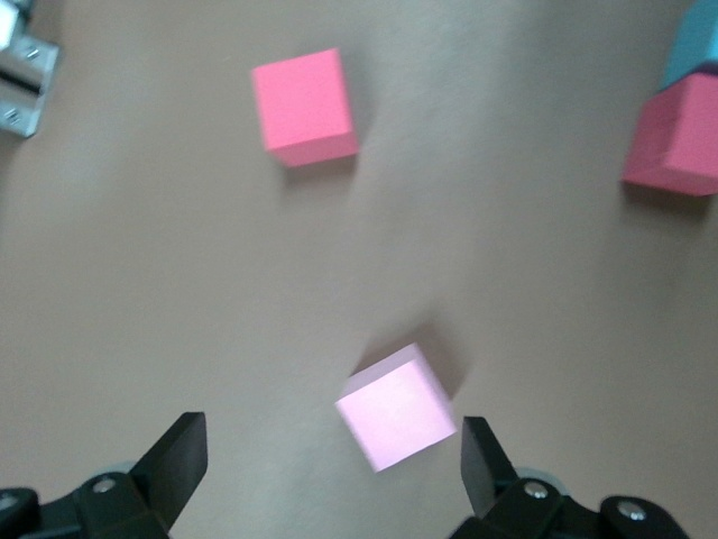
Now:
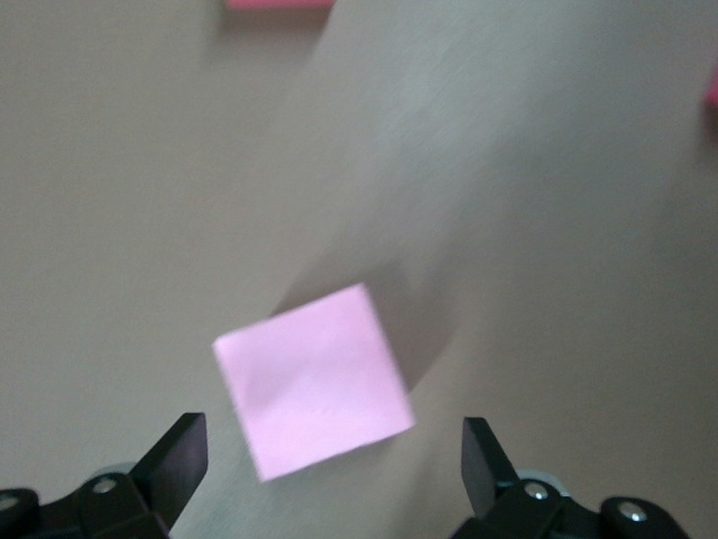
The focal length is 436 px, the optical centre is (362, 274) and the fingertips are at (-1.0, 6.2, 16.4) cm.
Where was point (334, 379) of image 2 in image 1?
[407, 412]
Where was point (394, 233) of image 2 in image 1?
[426, 301]
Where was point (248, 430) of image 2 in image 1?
[364, 447]
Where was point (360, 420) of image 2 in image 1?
[424, 433]
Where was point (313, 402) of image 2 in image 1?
[397, 426]
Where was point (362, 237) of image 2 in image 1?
[407, 307]
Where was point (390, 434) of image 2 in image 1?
[442, 439]
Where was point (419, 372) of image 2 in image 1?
[454, 389]
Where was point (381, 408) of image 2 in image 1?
[435, 425]
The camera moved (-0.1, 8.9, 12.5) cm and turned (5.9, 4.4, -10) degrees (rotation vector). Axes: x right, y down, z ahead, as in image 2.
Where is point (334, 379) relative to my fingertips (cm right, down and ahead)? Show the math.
In image 1: (407, 412)
Lens distortion: small
Corrected for the turn = (407, 412) rotated by (-5.9, -4.4, 10) degrees = (345, 466)
Parallax in y = 466 − 379 = 87 px
Pixels from centre = 466 − 274 = 192 px
Depth = (focal length × move down − pixels from centre × move ahead) / parallax = (436 × 8.9 − 192 × 12.5) / 87 = (3880.4 − 2400) / 87 = 1480.4 / 87 = 17.0 cm
Right of the camera = (x − centre x) × depth / focal length = (334 − 362) × 17.0 / 436 = -1.1 cm
Down from the camera = (y − centre y) × depth / focal length = (379 − 274) × 17.0 / 436 = 4.1 cm
From the fingertips = (right, down, depth) − fingertips = (-1.1, 4.1, 17.0) − (-1.0, 6.2, 16.4) = (-0.1, -2.1, 0.6) cm
Would the fingertips close on that exact spot? no
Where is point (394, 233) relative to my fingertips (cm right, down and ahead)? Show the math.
In image 1: (426, 301)
Lens distortion: small
Corrected for the turn = (426, 301) rotated by (-5.9, -4.4, 10) degrees = (383, 354)
Parallax in y = 354 − 233 = 121 px
Pixels from centre = 354 − 274 = 80 px
Depth = (focal length × move down − pixels from centre × move ahead) / parallax = (436 × 8.9 − 80 × 12.5) / 121 = (3880.4 − 1000) / 121 = 2880.4 / 121 = 23.8 cm
Right of the camera = (x − centre x) × depth / focal length = (394 − 362) × 23.8 / 436 = 1.7 cm
Down from the camera = (y − centre y) × depth / focal length = (233 − 274) × 23.8 / 436 = -2.2 cm
From the fingertips = (right, down, depth) − fingertips = (1.7, -2.2, 23.8) − (-1.0, 6.2, 16.4) = (2.7, -8.4, 7.4) cm
Would the fingertips close on that exact spot? no
